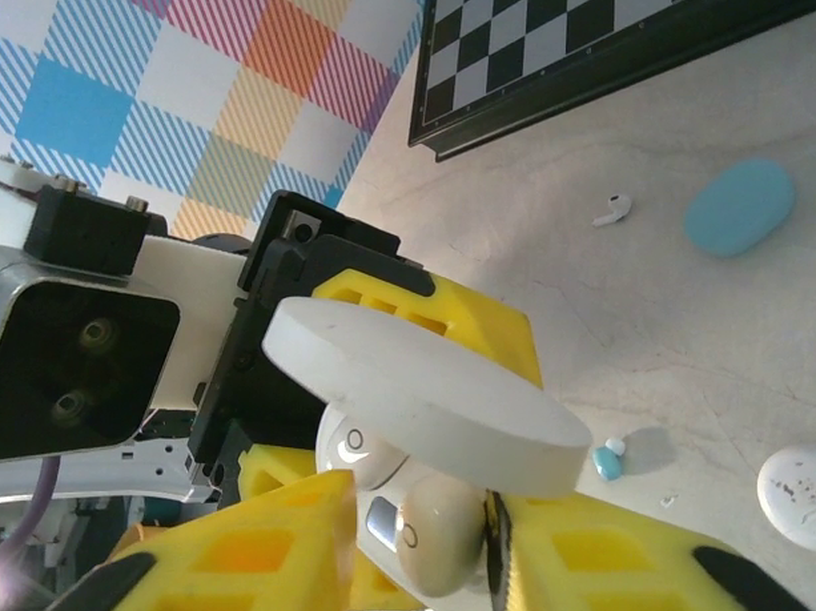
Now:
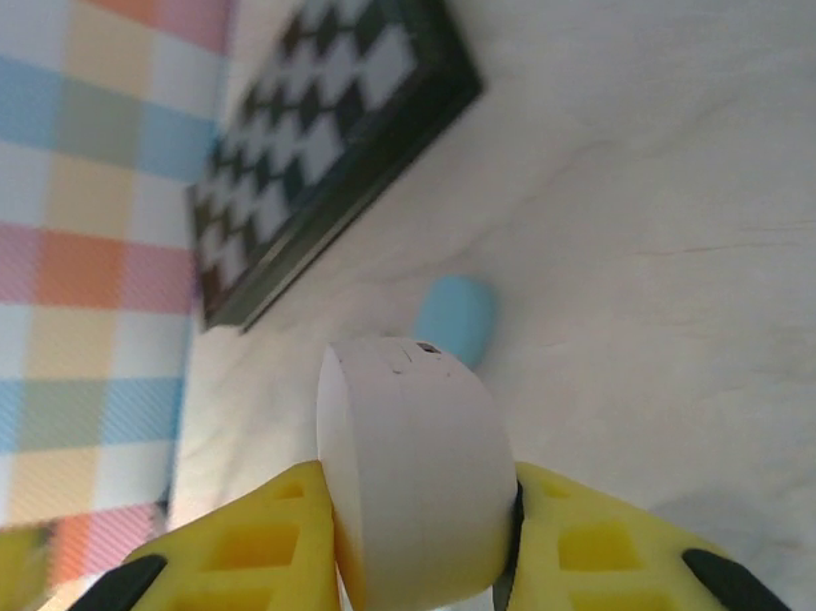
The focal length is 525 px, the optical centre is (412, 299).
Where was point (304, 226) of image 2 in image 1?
[582, 70]
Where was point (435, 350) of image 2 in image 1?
moved
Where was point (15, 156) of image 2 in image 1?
out of view
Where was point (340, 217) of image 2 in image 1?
[620, 74]
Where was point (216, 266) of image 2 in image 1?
[449, 84]
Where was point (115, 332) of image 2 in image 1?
[297, 118]
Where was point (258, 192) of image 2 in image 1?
[530, 22]
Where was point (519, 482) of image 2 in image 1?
on the gripper
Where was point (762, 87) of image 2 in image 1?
out of view
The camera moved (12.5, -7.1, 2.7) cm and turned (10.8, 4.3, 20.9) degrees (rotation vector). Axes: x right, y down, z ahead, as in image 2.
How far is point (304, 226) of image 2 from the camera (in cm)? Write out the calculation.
Match in image 1: (582, 70)
Lens distortion: small
With the camera's turn undone = (582, 70) rotated by (-10.8, -4.3, -20.9) degrees = (463, 147)
Parallax in x = 463 - 304 = 159 px
Pixels from centre = 463 - 412 = 51 px
Depth = (focal length * move right - pixels from centre * move ahead) / parallax = (525 * 12.5 - 51 * 2.7) / 159 = (6562.5 - 137.7) / 159 = 6424.8 / 159 = 40.4 cm
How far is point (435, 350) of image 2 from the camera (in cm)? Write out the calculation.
Match in image 1: it moved, so can't triangulate
Depth ~ 9.6 cm
